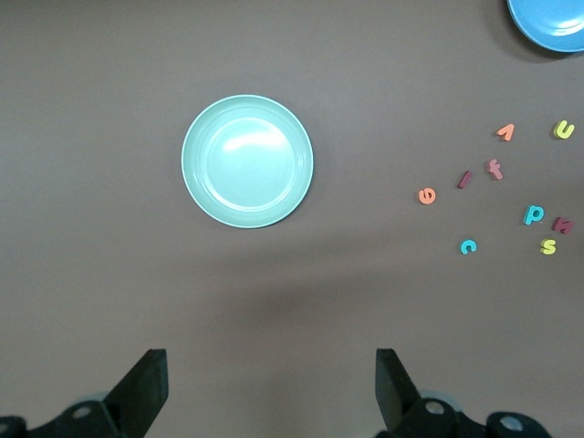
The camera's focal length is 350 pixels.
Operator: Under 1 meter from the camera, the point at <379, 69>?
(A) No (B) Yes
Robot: B
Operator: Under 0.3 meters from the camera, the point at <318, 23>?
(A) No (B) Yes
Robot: A
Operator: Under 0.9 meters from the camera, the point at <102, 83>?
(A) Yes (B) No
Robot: A
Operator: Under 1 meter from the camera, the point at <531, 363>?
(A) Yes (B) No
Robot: A
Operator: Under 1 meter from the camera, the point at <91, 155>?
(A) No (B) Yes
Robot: B
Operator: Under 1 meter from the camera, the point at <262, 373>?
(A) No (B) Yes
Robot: B
